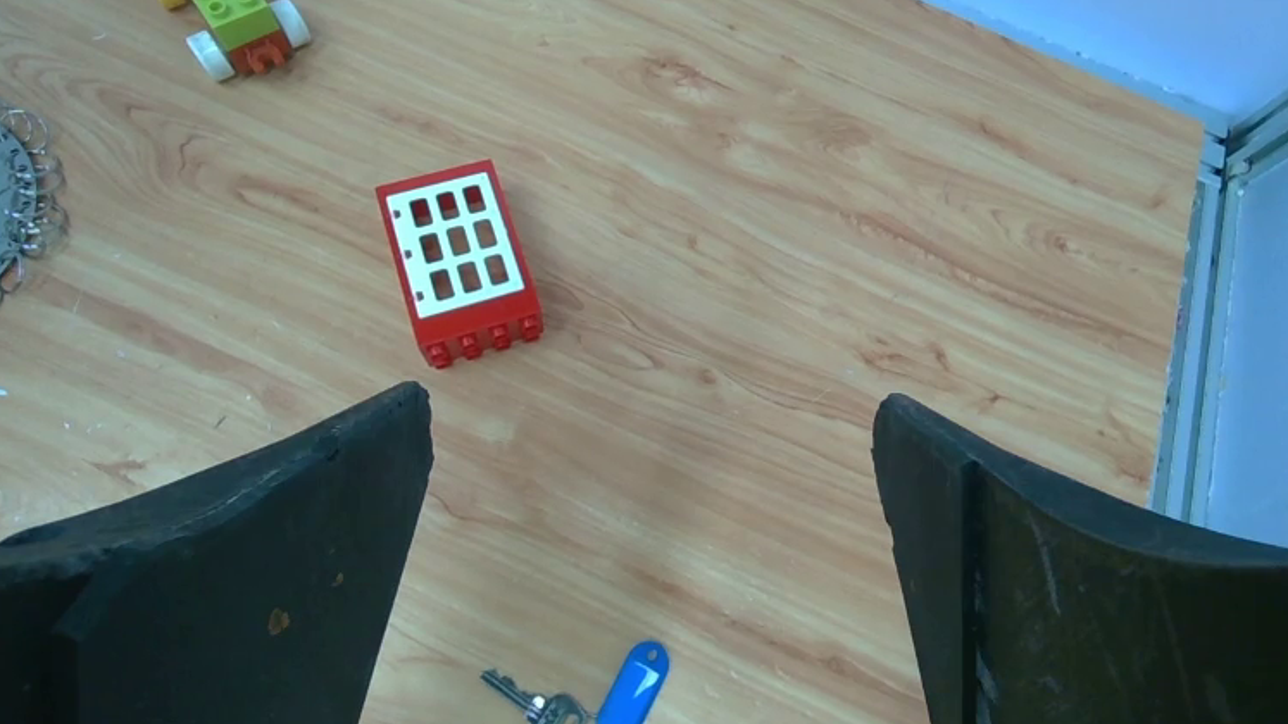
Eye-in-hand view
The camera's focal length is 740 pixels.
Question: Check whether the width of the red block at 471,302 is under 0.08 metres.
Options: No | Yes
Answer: Yes

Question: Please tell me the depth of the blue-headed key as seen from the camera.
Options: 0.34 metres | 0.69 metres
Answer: 0.34 metres

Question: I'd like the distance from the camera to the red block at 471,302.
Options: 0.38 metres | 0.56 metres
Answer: 0.38 metres

